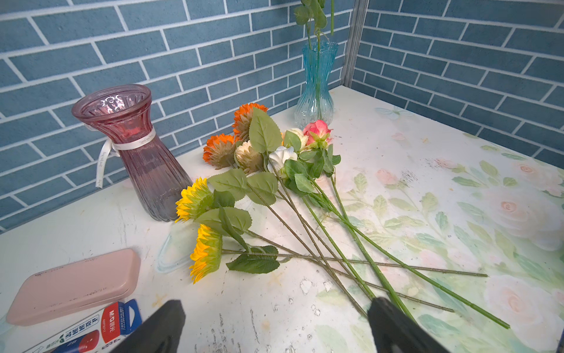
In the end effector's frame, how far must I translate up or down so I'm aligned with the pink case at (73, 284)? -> The TCP, moving up or down in the gripper's own frame to center on the pink case at (73, 284), needs to go 0.169 metres down.
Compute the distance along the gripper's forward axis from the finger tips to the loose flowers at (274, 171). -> 0.327 metres in the pointing direction.
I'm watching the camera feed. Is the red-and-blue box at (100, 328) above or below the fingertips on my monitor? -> In the image, the red-and-blue box at (100, 328) is below the fingertips.
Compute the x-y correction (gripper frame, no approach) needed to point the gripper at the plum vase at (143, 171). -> The alignment correction needed for the plum vase at (143, 171) in the end effector's frame is 0.218 metres left and 0.034 metres down.
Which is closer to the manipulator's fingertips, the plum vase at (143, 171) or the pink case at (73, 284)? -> The plum vase, it's closer.
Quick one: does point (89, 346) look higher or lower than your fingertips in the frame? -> In the frame, point (89, 346) appears lower than the fingertips.
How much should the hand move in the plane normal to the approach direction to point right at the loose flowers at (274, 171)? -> The gripper should go 0.003 metres left and 0.070 metres down.
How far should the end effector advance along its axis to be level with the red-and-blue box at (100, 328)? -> 0.098 metres from the fingertips.
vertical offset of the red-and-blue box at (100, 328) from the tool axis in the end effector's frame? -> Go 0.192 metres down.
